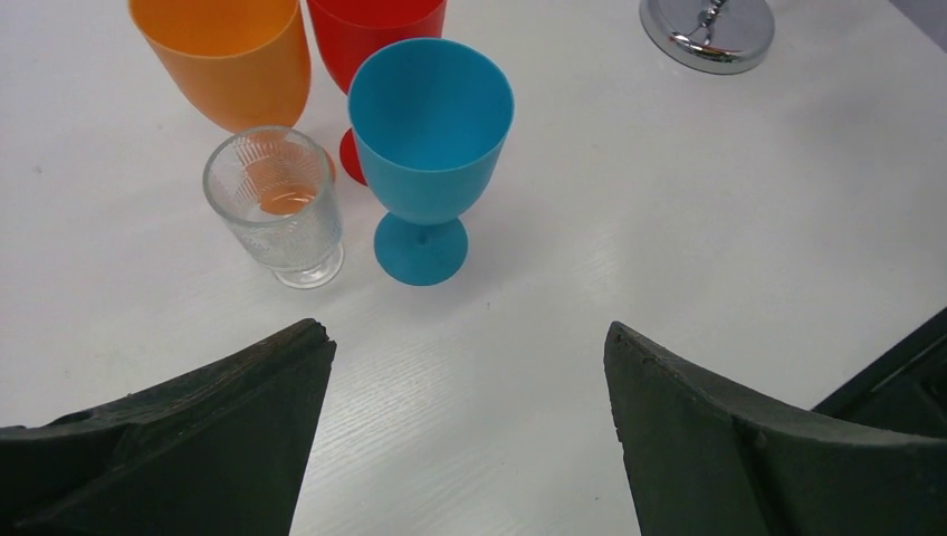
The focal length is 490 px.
Operator: Which object is farther from the gripper's fingertips in 3D space, the orange cup at <228, 44> or the red cup at <343, 30>?
Robot: the orange cup
Operator: Which side should the gripper move toward to increase its distance from the blue goblet?
Robot: right
Operator: Would a 70 millimetres advance of the gripper leave its fingertips short of the spot where they're even with the blue goblet? True or false?
Robot: true
